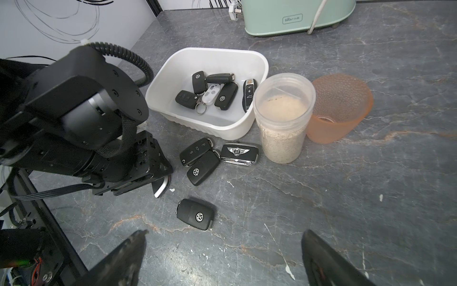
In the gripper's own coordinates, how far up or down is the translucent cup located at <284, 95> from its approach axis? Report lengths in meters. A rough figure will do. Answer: 0.05 meters up
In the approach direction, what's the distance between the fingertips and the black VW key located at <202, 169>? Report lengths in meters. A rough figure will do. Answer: 0.18 meters
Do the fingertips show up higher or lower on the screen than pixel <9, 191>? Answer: lower
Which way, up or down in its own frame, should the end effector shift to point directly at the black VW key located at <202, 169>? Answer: down
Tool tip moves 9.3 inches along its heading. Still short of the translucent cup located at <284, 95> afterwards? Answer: no
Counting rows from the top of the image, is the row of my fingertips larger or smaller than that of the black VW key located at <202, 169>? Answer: larger
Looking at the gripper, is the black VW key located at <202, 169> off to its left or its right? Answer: left
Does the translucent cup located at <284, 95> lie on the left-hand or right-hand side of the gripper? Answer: right
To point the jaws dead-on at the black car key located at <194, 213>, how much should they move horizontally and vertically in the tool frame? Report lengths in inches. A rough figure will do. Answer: 2 inches to the left; 5 inches down
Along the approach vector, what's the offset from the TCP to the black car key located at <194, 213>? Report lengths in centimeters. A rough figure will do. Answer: 12 centimeters
